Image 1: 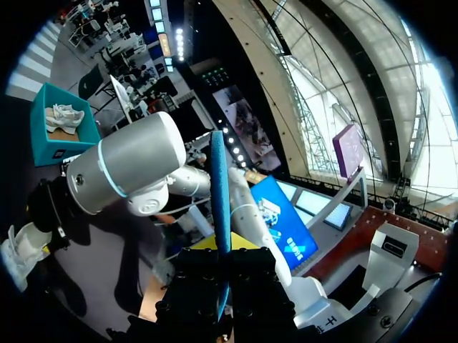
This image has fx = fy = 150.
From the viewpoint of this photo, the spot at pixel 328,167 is 4.77m away.
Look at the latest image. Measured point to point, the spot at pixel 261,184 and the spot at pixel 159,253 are 1.16m apart.
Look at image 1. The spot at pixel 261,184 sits 1.56m from the camera.
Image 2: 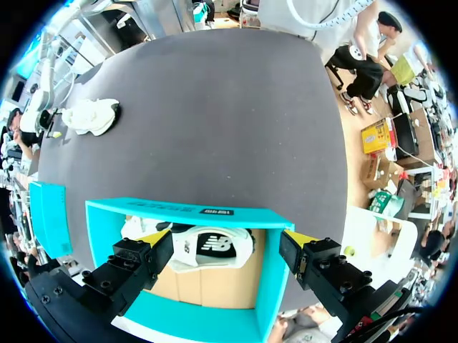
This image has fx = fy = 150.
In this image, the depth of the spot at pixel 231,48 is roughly 0.36m.
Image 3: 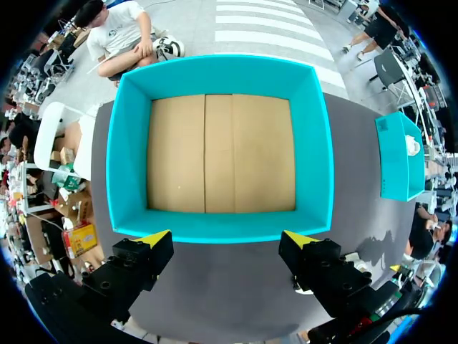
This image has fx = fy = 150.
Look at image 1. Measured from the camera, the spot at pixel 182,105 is 5.65m away.
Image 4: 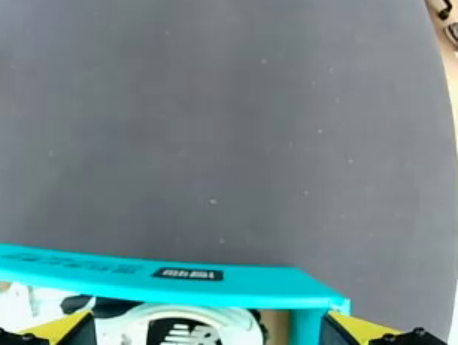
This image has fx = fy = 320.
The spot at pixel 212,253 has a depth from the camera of 0.32m.
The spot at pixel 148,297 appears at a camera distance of 0.18m.
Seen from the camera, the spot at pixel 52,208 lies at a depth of 0.32m.
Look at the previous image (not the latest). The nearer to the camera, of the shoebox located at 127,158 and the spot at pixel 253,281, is the shoebox located at 127,158.
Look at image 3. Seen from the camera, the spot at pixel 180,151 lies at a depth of 0.33m.
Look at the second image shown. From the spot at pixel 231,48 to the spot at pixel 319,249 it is 0.55m.
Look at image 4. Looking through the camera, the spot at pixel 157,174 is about 0.33m away.
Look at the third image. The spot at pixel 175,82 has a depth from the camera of 0.26m.
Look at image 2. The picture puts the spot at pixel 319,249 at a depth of 0.07m.
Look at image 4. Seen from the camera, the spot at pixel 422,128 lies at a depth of 0.35m.
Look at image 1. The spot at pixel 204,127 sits 5.93m from the camera.
